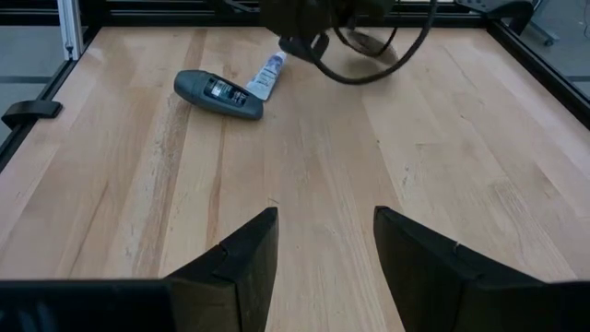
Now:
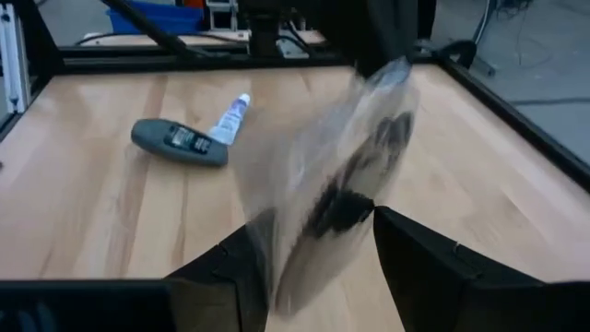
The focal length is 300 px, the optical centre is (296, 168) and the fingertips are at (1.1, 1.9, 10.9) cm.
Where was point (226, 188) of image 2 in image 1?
[260, 141]
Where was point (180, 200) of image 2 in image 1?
[217, 149]
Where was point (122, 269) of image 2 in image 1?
[166, 203]
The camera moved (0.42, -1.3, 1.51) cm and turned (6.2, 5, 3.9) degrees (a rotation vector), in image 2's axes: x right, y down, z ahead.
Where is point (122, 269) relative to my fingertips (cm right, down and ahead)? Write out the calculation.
In image 1: (166, 203)
Lens distortion: small
With the camera's turn undone = (166, 203) rotated by (-6.2, -5, -3.9) degrees = (134, 249)
Parallax in y = 249 − 269 = -20 px
Pixels from centre = 249 − 168 = 81 px
Depth = (focal length × move down − pixels from centre × move ahead) ÷ parallax = (300 × (-1.3) − 81 × 1.51) ÷ (-20) = (-390 − 122.31) ÷ (-20) = -512.31 ÷ (-20) = 25.6 cm
Right of the camera ≈ -15.1 cm
Down from the camera ≈ 8.7 cm
Offset = (right, down, depth) − fingertips = (-15.1, 8.7, 25.6) − (1.1, 1.9, 10.9) = (-16.2, 6.8, 14.7) cm
Between the fingers? no
